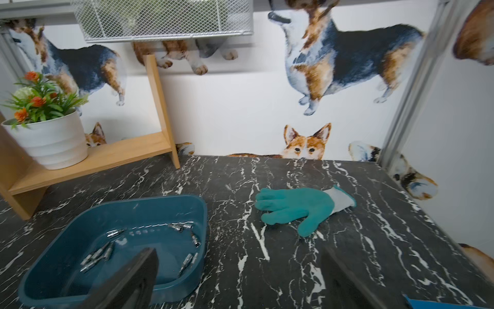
1. If I'm looking through this camera, how far away is the green rubber glove? Roughly is fine.
Around 389 mm.
2. The green rubber glove sideways from the fingers: how far? Roughly is fine.
Right: 116 mm.
